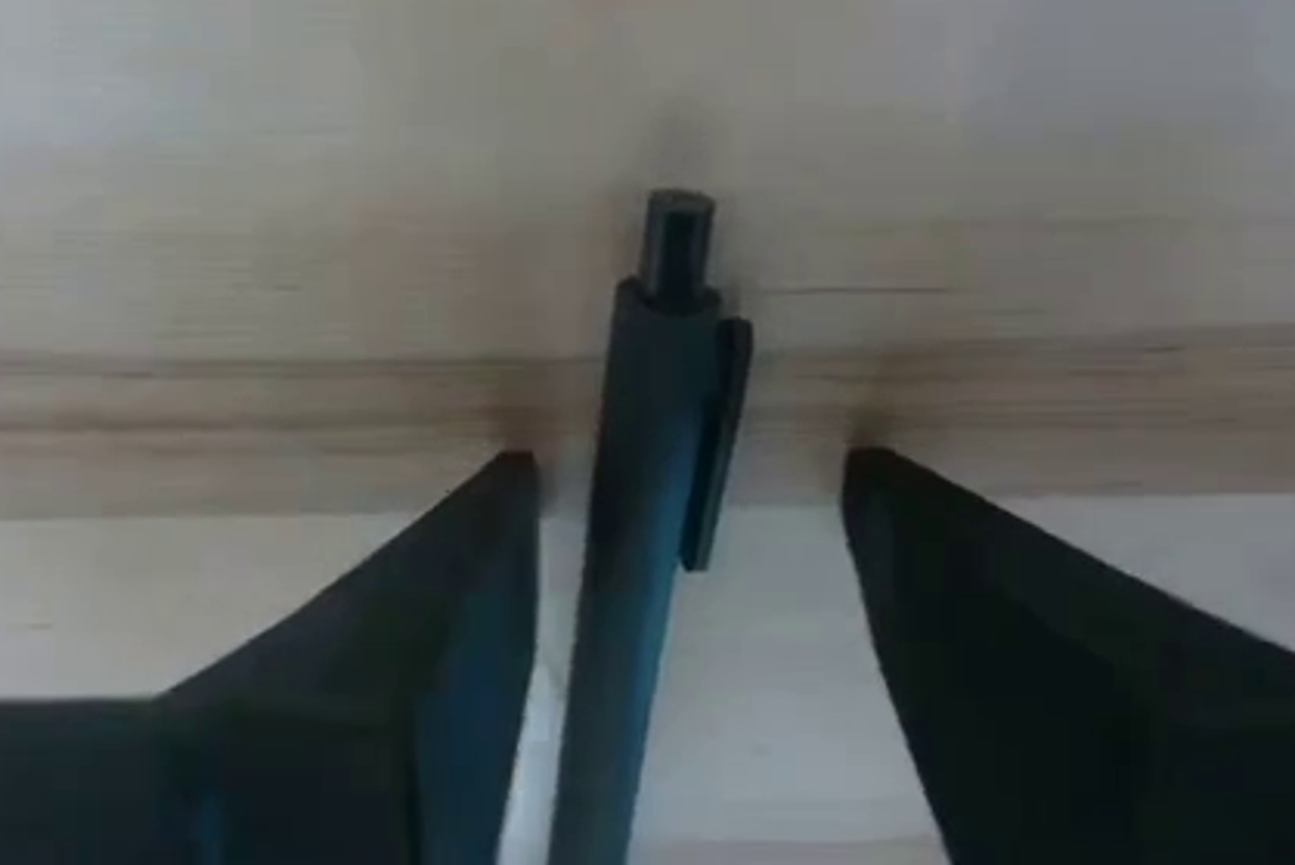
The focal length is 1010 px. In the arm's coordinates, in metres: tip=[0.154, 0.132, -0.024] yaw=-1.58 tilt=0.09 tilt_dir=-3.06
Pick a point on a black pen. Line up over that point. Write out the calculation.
Black pen: at (645, 525)
Spot straight below the gripper: (697, 482)
Error right in the picture ≈ -0.007 m
Error up in the picture ≈ 0.005 m (measured in the arm's xy plane; from this camera angle, the point appears below the landing spot)
Picture right, in the arm's axes = (cos(yaw), sin(yaw)) = (cos(-1.58), sin(-1.58)) = (-0.009, -1.000)
Picture up, in the arm's axes = (-sin(yaw), cos(yaw)) = (1.000, -0.009)
Move = error right × picture right + error up × picture up = -0.007 × (-0.009, -1.000) + 0.005 × (1.000, -0.009) = (0.005, 0.007) m
Goal = tip + move = (0.154, 0.132) + (0.005, 0.007) = (0.159, 0.139) m
Distance to move = √(0.005² + 0.007²) = 0.009 m
Lined up before moving (within 0.02 m)? 0.009 < 0.02, so yes
